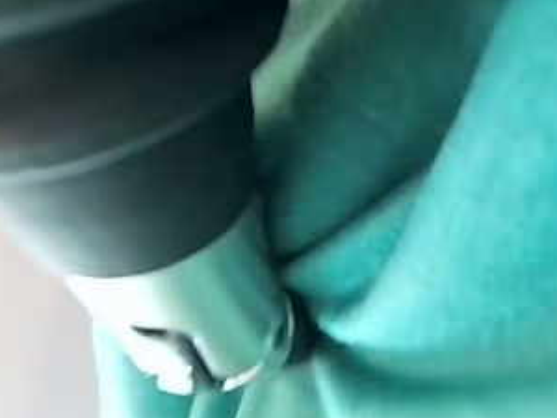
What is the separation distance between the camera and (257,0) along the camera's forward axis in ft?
0.267

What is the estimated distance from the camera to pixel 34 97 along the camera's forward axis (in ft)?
0.351

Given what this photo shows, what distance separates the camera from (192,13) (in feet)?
0.263

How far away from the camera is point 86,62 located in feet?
0.345

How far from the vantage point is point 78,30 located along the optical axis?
0.337 feet

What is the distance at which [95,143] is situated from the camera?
0.113 meters

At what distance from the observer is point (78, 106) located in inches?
4.28

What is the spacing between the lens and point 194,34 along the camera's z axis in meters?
0.081
